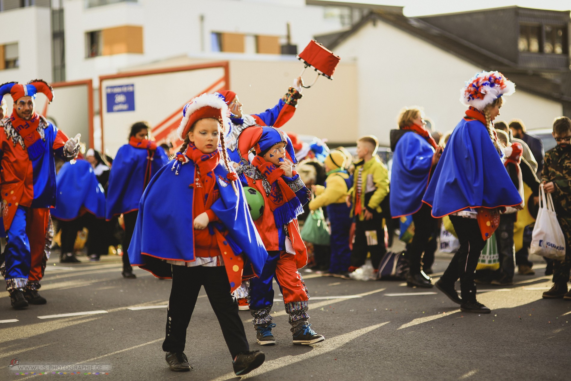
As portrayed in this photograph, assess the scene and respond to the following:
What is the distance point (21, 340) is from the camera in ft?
18.9

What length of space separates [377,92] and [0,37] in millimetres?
25286

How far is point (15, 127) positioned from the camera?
7410 millimetres

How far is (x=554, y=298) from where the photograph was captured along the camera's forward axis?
7.46 metres

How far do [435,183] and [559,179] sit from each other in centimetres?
138

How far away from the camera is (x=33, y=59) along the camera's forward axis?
4056 cm

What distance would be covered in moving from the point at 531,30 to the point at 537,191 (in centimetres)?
2076

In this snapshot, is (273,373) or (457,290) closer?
(273,373)

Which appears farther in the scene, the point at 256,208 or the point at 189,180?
the point at 256,208

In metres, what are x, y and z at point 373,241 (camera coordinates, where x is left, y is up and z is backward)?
(-1.16, -0.68, -9.45)

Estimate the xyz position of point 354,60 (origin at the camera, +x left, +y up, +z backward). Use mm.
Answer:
(-2757, 5180, -28484)

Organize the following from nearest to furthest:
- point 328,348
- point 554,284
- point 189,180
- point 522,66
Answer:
point 189,180 < point 328,348 < point 554,284 < point 522,66

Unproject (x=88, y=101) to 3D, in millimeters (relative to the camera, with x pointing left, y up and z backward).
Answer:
(4592, 2071, -16656)

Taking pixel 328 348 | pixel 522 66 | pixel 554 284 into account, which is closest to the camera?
pixel 328 348

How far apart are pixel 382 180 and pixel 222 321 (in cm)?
517

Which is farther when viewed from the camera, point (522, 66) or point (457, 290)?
point (522, 66)

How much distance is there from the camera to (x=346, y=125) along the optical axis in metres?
28.2

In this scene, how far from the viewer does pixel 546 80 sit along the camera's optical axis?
2627 cm

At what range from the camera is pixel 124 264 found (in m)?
9.88

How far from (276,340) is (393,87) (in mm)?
22460

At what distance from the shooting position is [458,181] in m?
6.82

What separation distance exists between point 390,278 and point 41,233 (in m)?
4.36

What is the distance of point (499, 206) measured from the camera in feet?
22.2
